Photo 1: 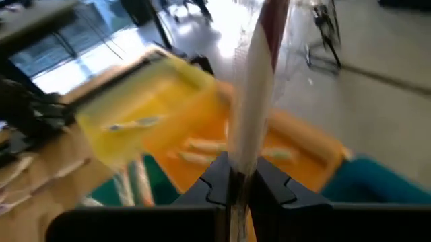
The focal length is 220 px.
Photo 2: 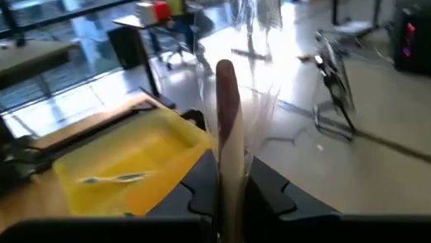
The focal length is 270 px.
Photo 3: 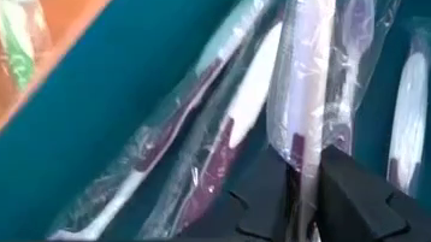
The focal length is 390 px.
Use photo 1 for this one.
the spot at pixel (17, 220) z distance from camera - 39 cm
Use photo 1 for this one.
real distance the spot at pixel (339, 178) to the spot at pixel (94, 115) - 48 cm
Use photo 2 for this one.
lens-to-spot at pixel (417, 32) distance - 222 cm
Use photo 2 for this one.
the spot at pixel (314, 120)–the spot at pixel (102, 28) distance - 281 cm
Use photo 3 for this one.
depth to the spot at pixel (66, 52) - 12 cm
